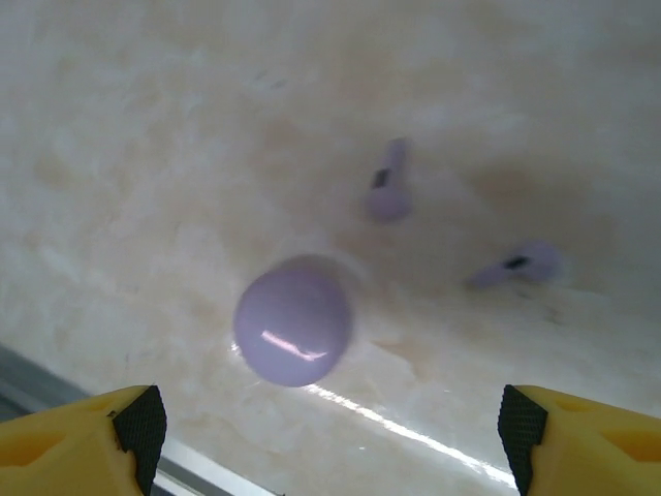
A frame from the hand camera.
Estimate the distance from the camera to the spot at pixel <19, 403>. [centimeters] 21.3 cm
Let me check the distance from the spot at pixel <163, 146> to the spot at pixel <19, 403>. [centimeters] 15.7 cm
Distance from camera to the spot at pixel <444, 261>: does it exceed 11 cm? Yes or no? yes
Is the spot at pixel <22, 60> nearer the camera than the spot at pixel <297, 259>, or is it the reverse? the spot at pixel <297, 259>
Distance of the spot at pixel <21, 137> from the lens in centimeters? 21.4 cm
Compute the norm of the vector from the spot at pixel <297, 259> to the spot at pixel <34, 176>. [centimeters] 15.2 cm
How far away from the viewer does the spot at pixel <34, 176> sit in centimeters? 21.2 cm
